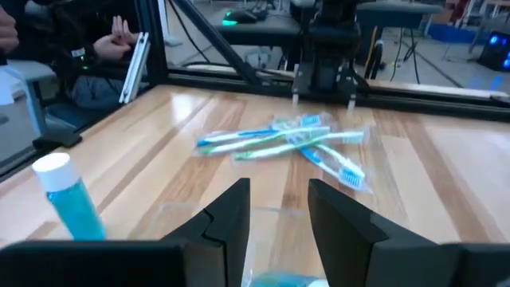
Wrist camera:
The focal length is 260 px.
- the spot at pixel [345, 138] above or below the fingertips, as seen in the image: above
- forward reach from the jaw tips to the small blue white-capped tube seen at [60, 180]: 0.070 meters
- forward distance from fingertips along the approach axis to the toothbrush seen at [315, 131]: 0.253 meters
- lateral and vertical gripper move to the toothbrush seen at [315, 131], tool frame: right: 0.075 meters, down: 0.056 meters
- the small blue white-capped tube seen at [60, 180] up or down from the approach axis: down
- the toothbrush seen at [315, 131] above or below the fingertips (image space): above
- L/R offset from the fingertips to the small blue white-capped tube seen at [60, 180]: left: 0.153 meters
